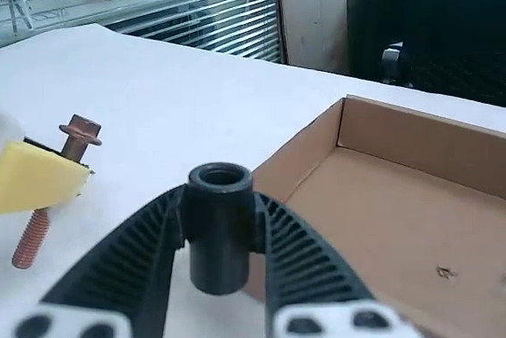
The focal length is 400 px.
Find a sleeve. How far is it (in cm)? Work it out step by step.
Position in the image: (220, 227)
Edges: (220, 162), (220, 294)
Span in the image = 294 − 162 = 132 px
Actual span ≈ 4.2 cm
Distance = focal length × actual span ÷ span in the image = 400 × 4.2 ÷ 132 = 12.7 cm
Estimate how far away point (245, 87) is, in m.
0.424
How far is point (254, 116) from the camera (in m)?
0.365
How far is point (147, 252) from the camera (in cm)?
10.0
